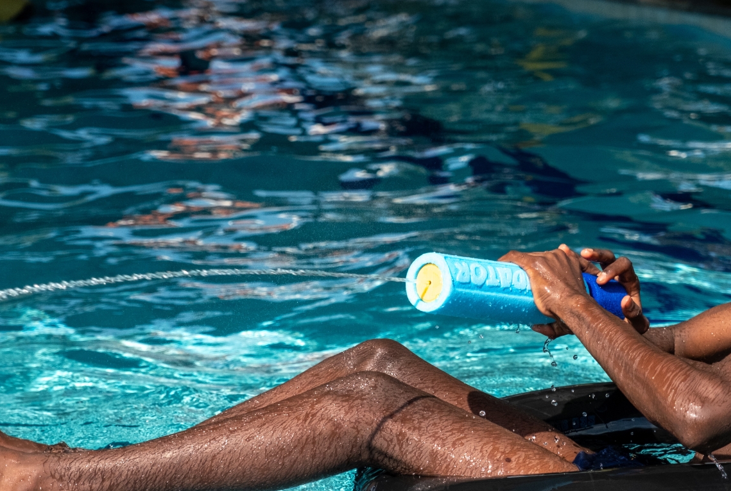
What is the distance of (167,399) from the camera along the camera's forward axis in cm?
408

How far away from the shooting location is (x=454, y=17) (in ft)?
40.1

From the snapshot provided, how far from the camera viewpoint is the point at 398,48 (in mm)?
10907

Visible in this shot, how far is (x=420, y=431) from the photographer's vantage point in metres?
3.01

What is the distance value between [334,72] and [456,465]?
716cm

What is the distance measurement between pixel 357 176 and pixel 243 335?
228cm

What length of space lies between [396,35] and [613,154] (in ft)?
15.6

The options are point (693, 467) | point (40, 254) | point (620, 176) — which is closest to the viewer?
point (693, 467)

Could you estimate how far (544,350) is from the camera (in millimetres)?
4358

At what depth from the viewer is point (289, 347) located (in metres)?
4.62

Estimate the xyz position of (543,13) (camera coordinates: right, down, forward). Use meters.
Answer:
(1.65, -2.16, 11.90)

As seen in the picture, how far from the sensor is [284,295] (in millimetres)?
5095

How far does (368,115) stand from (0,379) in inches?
175

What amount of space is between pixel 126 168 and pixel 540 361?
11.1 feet

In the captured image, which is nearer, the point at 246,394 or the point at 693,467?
the point at 693,467

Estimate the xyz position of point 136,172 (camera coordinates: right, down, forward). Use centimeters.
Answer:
(-126, -40, 701)

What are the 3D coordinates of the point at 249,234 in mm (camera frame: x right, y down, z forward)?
(-533, -48, 5849)

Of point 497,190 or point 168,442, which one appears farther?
point 497,190

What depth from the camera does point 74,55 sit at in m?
10.8

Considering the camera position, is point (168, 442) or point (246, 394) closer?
point (168, 442)

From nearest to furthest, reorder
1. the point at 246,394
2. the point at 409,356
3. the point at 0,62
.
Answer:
the point at 409,356
the point at 246,394
the point at 0,62

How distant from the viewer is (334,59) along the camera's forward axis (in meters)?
10.5

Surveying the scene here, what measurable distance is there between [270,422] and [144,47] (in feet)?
28.6
